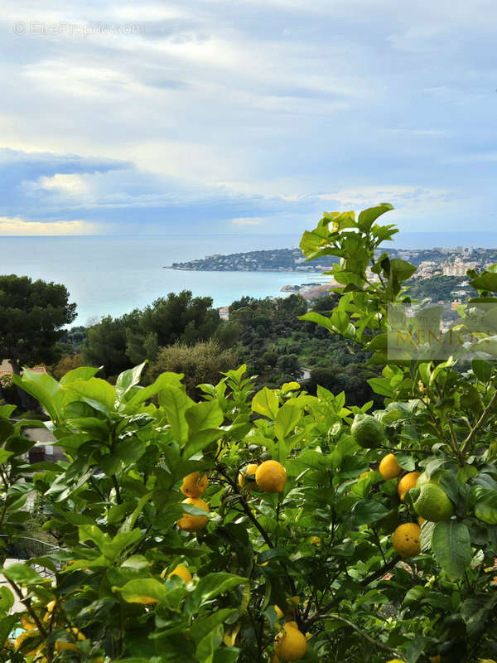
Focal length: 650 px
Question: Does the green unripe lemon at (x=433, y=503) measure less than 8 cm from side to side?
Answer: Yes

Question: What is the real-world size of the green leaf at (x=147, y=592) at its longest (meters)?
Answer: About 0.100 m

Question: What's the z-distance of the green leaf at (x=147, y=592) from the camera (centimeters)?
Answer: About 92.3 cm

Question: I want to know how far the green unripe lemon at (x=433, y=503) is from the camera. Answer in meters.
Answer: About 1.122 m

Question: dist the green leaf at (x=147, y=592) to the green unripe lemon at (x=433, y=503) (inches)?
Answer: About 20.1 in

